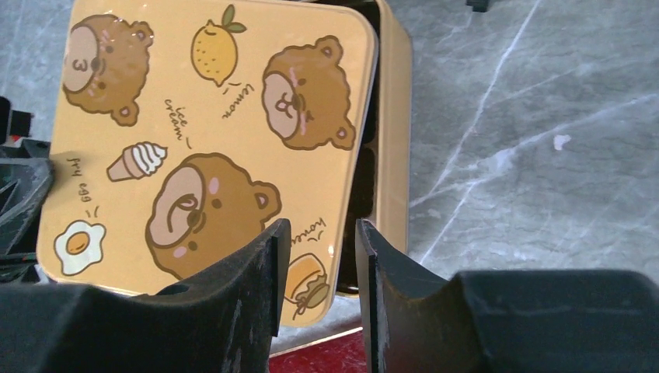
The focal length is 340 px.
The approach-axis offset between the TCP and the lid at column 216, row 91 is 79 millimeters.
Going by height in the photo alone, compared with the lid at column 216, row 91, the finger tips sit lower.
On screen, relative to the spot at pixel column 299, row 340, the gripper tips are higher.
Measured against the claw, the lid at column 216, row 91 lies left.
